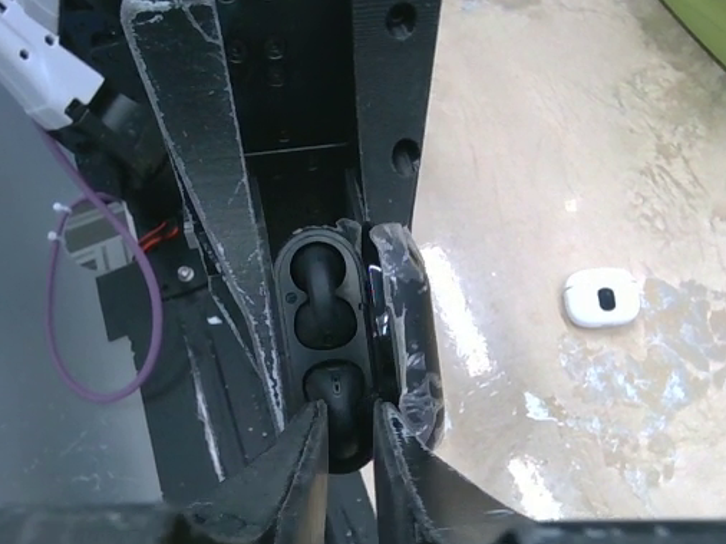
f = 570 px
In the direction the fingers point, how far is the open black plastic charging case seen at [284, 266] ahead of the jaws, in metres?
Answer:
0.029 metres
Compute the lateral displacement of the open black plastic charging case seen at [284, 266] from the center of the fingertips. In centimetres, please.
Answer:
1.7 centimetres left
